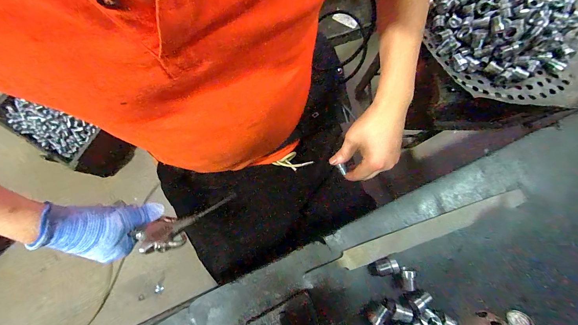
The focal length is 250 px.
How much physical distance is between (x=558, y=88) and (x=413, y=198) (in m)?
0.33

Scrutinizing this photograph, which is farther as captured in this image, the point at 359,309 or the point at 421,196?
the point at 421,196

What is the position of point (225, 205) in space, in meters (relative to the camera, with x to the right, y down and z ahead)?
(-0.110, 0.075, 0.433)

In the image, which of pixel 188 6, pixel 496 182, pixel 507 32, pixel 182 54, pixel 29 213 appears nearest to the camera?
pixel 188 6

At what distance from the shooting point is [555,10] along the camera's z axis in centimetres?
44.7

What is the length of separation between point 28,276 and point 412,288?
115.3cm

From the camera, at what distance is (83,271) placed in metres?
0.83

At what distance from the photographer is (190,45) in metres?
0.17

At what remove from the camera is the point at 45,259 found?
0.84 meters

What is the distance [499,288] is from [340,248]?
0.18 metres

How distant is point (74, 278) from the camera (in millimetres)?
825

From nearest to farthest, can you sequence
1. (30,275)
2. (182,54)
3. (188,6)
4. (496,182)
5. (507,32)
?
1. (188,6)
2. (182,54)
3. (496,182)
4. (507,32)
5. (30,275)

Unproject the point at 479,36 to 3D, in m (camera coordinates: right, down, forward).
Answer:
(0.302, -0.199, 0.391)

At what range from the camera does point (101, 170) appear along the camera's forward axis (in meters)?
0.86

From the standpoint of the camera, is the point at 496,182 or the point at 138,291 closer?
the point at 496,182

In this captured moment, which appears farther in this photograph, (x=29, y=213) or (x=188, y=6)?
(x=29, y=213)

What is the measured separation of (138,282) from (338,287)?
0.83m

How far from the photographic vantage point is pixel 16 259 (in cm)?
84.6

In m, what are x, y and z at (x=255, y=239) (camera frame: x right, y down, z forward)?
(-0.057, 0.132, 0.425)

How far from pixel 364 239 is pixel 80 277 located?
98.5 cm

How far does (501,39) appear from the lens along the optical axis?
1.288ft

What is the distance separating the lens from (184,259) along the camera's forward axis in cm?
87.0

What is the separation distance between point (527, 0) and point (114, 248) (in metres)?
0.72
